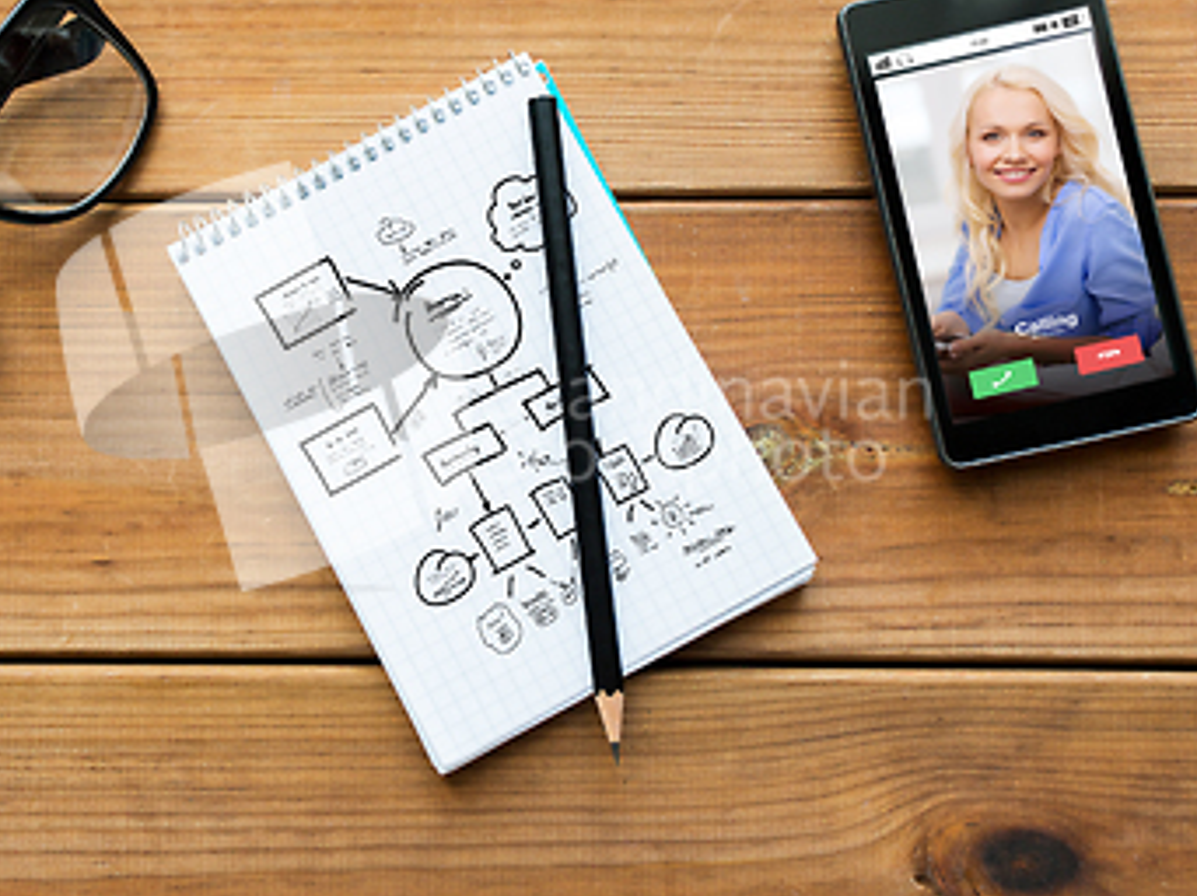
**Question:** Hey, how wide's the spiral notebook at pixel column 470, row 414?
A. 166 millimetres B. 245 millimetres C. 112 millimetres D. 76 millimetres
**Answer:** C

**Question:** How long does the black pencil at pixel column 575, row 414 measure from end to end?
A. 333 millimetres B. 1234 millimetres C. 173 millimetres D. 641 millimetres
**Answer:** C

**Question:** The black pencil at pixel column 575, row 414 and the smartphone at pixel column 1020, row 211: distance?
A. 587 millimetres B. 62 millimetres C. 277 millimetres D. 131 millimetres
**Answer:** D

